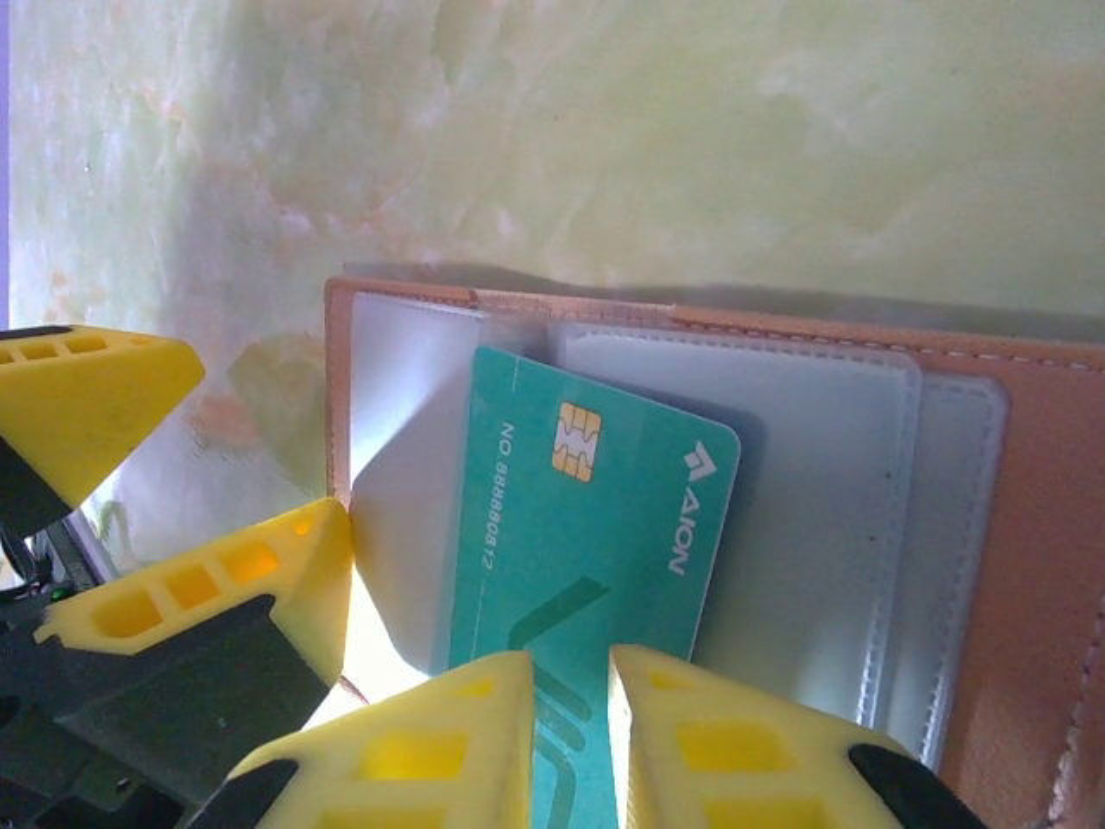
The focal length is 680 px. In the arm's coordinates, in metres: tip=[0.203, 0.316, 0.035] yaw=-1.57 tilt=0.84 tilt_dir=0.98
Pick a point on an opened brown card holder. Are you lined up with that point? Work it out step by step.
Opened brown card holder: at (1036, 572)
Where the gripper would land if it went straight down: (645, 645)
Offset right in the picture: about 0.050 m
Offset up in the picture: about 0.017 m
Picture right, in the arm's axes = (cos(yaw), sin(yaw)) = (cos(-1.57), sin(-1.57)) = (0.001, -1.000)
Picture up, in the arm's axes = (-sin(yaw), cos(yaw)) = (1.000, 0.001)
Move = offset right * picture right + offset up * picture up = 0.050 * (0.001, -1.000) + 0.017 * (1.000, 0.001) = (0.017, -0.050) m
Target = tip + move = (0.203, 0.316) + (0.017, -0.050) = (0.220, 0.266) m
Distance to move = sqrt(0.017^2 + (-0.050)^2) = 0.053 m
Lined up (within 0.02 m)? 0.053 >= 0.02, so no
